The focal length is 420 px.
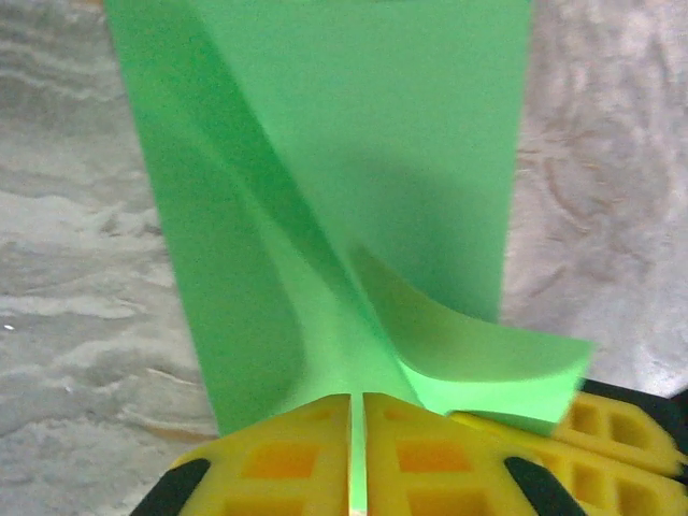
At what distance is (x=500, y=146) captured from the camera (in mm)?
119

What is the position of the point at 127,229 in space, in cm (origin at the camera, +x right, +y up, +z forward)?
(-3.6, 0.5, 6.8)

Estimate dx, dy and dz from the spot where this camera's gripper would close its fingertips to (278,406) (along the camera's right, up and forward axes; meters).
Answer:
(-0.017, 0.002, 0.001)

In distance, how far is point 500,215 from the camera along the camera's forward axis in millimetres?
129

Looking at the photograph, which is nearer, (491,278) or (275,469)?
(275,469)

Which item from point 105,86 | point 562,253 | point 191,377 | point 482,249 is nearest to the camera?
point 105,86

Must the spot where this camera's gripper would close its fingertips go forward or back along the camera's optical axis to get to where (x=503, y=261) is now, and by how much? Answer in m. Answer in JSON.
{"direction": "forward", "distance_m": 0.045}

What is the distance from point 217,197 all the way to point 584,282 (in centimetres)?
16.7

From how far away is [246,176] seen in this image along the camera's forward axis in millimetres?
75

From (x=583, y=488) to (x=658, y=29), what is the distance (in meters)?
0.162

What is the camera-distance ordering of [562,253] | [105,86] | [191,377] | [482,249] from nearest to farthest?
[105,86] < [191,377] < [482,249] < [562,253]

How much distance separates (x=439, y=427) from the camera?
7.3 cm

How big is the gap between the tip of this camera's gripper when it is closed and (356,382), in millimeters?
12

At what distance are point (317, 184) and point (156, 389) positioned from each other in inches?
1.97

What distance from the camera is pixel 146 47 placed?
62mm

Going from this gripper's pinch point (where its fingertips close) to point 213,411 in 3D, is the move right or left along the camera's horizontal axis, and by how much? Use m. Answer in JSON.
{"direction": "left", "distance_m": 0.030}

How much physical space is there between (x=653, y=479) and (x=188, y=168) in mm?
135

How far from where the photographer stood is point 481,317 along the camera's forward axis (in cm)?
13.9

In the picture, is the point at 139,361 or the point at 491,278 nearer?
the point at 139,361

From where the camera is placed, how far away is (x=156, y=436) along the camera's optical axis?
0.268 ft

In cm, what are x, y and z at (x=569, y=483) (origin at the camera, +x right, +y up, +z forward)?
(6.0, -6.1, 11.3)

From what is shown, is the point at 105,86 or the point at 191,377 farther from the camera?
the point at 191,377

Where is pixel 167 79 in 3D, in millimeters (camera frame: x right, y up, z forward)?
(-28, 27, 64)

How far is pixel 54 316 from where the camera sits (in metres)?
0.065

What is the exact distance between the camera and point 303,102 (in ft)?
0.256

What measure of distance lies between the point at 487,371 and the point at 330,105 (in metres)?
0.076
